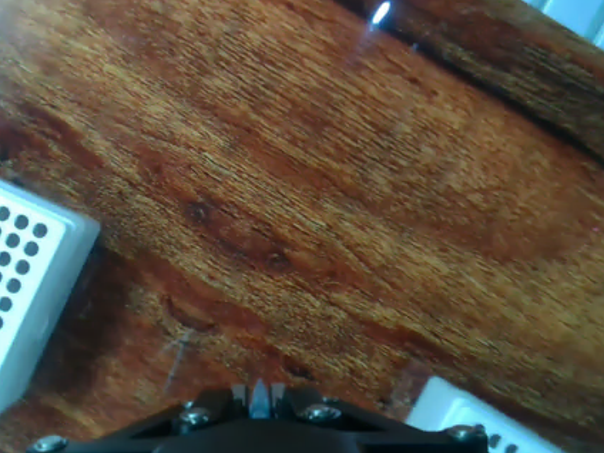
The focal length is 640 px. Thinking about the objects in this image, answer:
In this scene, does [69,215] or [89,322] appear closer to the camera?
[69,215]

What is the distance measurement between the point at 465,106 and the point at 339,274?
132mm

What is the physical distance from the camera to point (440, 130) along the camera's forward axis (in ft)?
1.344

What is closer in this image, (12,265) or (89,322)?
(12,265)

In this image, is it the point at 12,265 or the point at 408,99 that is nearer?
the point at 12,265

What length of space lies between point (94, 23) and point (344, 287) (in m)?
0.225

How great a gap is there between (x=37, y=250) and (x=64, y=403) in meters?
0.108

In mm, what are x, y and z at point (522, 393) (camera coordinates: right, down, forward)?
(136, 104, 411)

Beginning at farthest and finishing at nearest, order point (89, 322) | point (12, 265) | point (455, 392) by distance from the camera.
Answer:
point (89, 322) → point (455, 392) → point (12, 265)

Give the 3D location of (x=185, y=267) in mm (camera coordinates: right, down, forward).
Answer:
(-72, 25, 396)

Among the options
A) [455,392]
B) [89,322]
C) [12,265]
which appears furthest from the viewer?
[89,322]

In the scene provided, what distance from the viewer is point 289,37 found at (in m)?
0.403

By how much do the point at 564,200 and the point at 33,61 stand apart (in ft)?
1.122

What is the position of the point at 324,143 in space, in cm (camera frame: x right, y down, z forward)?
(1.4, -5.2, 40.4)

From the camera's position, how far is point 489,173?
16.21 inches

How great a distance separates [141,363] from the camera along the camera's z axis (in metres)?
0.393

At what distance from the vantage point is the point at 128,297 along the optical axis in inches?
15.46

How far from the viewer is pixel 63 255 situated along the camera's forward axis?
345 mm

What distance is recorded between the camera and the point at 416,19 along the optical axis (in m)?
0.409

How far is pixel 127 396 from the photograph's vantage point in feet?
1.286

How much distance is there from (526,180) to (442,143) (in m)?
0.058

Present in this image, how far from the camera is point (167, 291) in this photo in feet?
1.295

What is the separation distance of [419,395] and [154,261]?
0.184m
